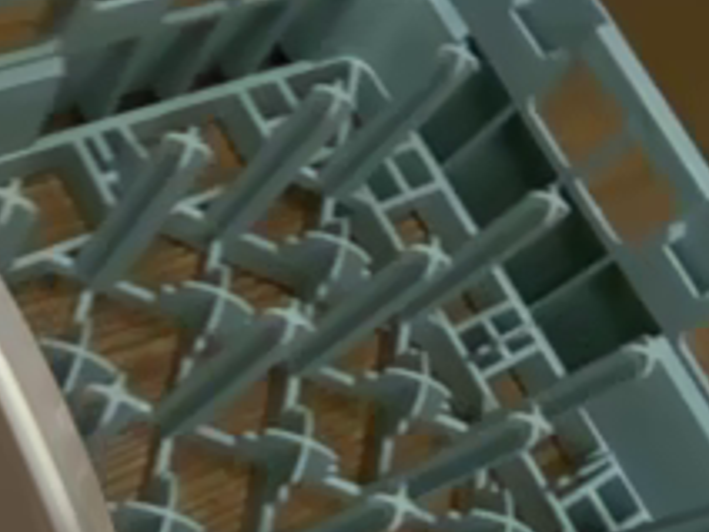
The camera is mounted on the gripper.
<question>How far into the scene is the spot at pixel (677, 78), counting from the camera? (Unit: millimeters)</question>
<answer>The depth is 542 millimeters.</answer>
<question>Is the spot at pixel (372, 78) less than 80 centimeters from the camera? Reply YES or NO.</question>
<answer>YES</answer>
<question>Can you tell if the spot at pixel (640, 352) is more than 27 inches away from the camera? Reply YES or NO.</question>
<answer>NO</answer>
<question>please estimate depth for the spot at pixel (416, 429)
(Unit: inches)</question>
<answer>14.5 inches.</answer>
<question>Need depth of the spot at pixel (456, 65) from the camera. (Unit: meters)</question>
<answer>The depth is 0.337 meters.</answer>
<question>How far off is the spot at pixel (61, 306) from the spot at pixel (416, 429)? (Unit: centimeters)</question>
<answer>Estimated: 12.5 centimeters.</answer>
